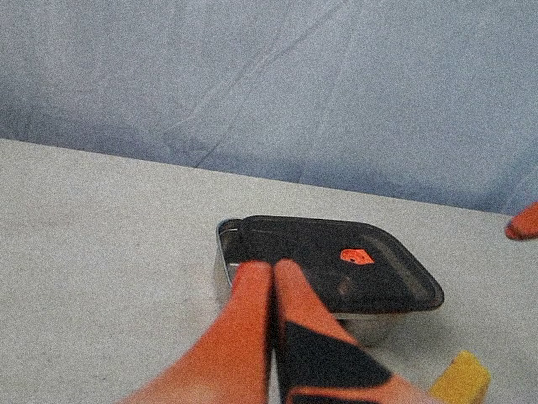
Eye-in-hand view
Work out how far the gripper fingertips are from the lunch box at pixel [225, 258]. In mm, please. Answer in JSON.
{"estimate_mm": 322}
